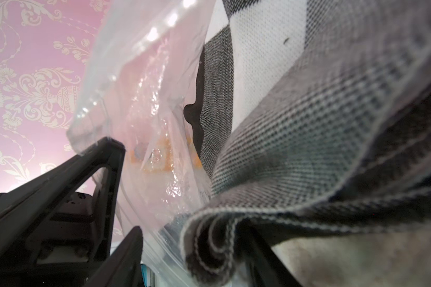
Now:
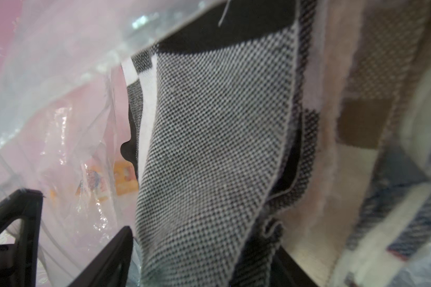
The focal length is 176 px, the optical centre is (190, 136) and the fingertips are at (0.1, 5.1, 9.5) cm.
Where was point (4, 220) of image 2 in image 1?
[92, 165]
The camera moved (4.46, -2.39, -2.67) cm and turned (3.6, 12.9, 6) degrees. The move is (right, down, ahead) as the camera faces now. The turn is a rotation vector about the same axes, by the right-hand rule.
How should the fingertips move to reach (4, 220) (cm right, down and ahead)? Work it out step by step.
Match in image 1: (92, 165)
Lens distortion: small
Without the rotation = (92, 165) rotated by (-3.6, -12.9, -6) degrees = (35, 197)
Shift in x = 35 - 4 = 31 px
Pixels from centre = 35 - 190 = -155 px
Depth = (focal length * move right - pixels from centre * move ahead) / shift = (176 * 4.46 - (-155) * (-2.67)) / 31 = (784.96 - 413.85) / 31 = 371.11 / 31 = 12.0 cm
Right of the camera: about -12.7 cm
Down from the camera: about 5.3 cm
Offset = (right, down, depth) - fingertips = (-12.7, 5.3, 12.0) - (0.1, 5.1, 9.5) = (-12.8, 0.2, 2.5) cm
Between the fingers? no
